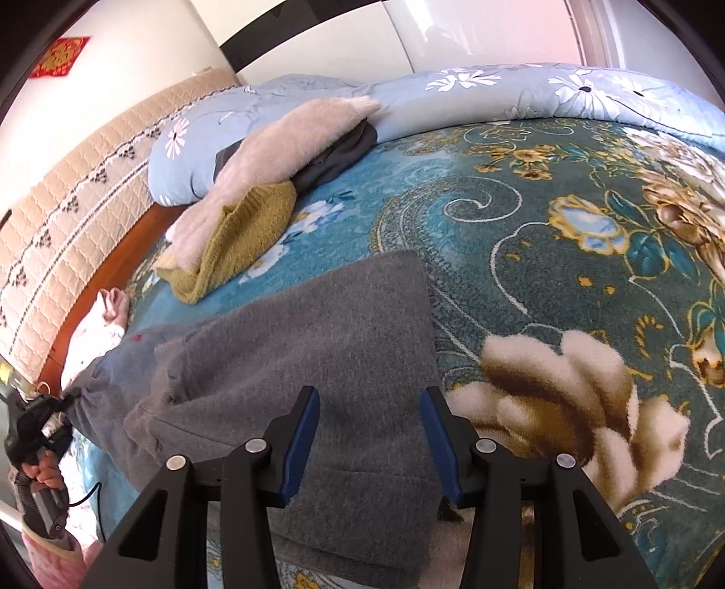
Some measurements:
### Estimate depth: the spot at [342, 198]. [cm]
34.7 cm.

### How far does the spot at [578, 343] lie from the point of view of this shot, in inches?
The depth is 4.8 in.

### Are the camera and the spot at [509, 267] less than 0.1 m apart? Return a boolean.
False

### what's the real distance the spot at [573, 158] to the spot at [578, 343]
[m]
approx 0.263 m

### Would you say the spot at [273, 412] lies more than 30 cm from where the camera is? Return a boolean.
False

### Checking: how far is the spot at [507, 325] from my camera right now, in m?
The camera is 0.150 m from the spot at [507, 325].

